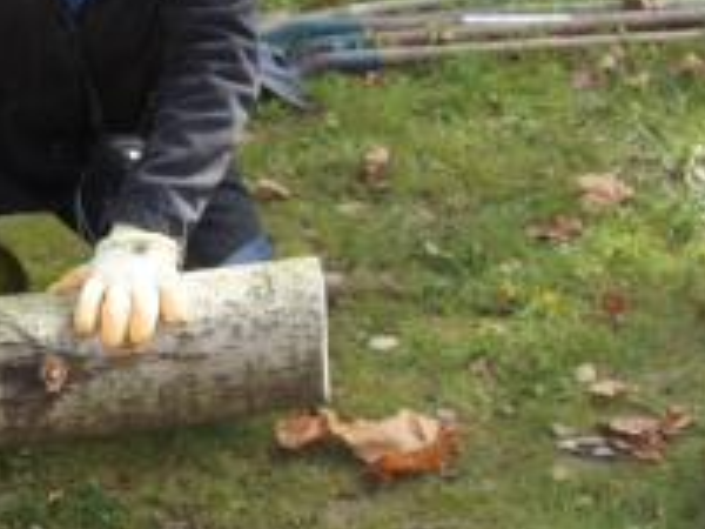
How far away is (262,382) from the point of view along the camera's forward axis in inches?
148

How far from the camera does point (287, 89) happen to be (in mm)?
6339

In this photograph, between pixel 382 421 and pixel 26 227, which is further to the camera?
pixel 26 227

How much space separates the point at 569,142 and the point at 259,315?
2.53 meters

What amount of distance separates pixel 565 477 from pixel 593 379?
46 centimetres

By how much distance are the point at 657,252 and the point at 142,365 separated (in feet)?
6.79

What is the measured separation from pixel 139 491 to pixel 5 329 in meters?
0.73

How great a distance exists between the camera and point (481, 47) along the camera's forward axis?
6.75 m

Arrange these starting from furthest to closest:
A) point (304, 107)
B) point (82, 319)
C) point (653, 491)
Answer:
point (304, 107) → point (653, 491) → point (82, 319)

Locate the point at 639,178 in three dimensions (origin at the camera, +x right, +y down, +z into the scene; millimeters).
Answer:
(767, -237, 5874)

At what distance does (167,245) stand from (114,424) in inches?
14.8

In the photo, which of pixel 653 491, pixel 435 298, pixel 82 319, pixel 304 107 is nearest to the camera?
pixel 82 319

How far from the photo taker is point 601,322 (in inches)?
198

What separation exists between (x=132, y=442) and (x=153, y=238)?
3.11 ft

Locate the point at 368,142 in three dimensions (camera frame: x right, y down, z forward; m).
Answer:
(0.04, -0.35, 6.11)

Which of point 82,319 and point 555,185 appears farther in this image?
point 555,185

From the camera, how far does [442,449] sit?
4381mm

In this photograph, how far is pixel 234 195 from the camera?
416 cm

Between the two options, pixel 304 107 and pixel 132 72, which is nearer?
pixel 132 72

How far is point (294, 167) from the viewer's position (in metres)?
5.96

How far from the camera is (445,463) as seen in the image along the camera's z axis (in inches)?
173

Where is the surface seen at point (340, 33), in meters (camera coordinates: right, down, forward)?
(-0.04, -0.76, 6.88)

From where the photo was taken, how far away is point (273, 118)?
6.31 meters
